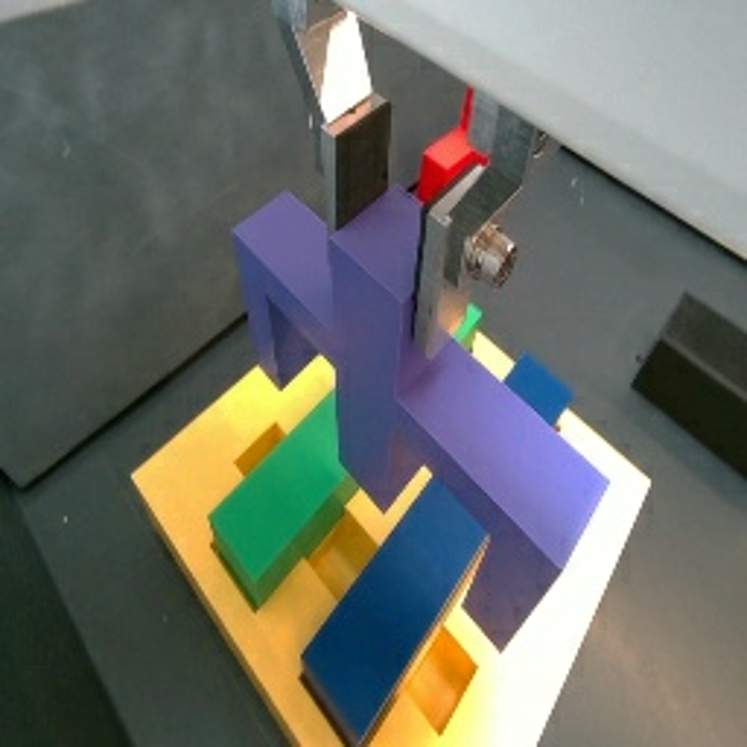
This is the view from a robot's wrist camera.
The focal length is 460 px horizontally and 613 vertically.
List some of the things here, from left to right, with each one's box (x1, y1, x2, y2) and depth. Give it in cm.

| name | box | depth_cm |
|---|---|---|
| yellow board | [134, 336, 648, 747] | 25.4 |
| green block | [210, 394, 356, 607] | 23.9 |
| blue block | [303, 481, 487, 744] | 20.6 |
| red block | [417, 90, 487, 204] | 44.4 |
| green block | [455, 303, 484, 353] | 31.0 |
| blue block | [505, 353, 572, 426] | 29.1 |
| black block | [633, 295, 747, 476] | 36.0 |

